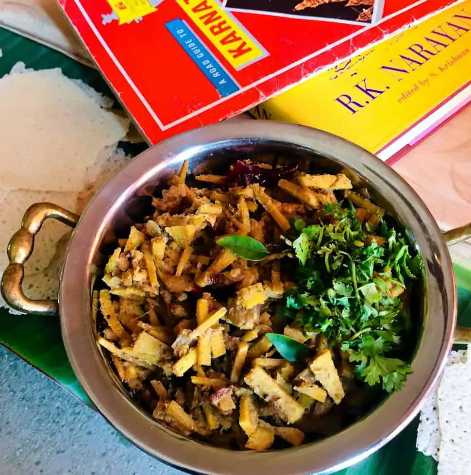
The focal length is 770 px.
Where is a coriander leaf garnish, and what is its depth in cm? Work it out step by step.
Position in the image: (355, 290)
Opposite edges: (325, 206), (390, 391)
Size in the image = sqrt((390 - 325)^2 + (391 - 206)^2) = 196 px
Real size ≈ 9.8 cm
Distance from the camera = focal length * real size / size in the image = 770 * 9.8 / 196 = 38.5 cm
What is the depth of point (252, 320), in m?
0.39
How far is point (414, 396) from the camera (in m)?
0.38
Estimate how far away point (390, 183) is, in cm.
43.0
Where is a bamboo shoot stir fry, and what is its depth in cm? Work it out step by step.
Position in the image: (258, 306)
Opposite edges: (98, 325), (421, 274)
Size in the image = sqrt((421 - 98)^2 + (325 - 274)^2) = 327 px
Real size ≈ 16.7 cm
Distance from the camera = focal length * real size / size in the image = 770 * 16.7 / 327 = 39.3 cm
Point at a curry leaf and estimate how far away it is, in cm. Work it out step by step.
Position in the image: (244, 246)
Opposite edges: (217, 239), (267, 254)
Size in the image = sqrt((267 - 217)^2 + (254 - 239)^2) = 52 px
Real size ≈ 2.7 cm
Distance from the camera = focal length * real size / size in the image = 770 * 2.7 / 52 = 40.0 cm
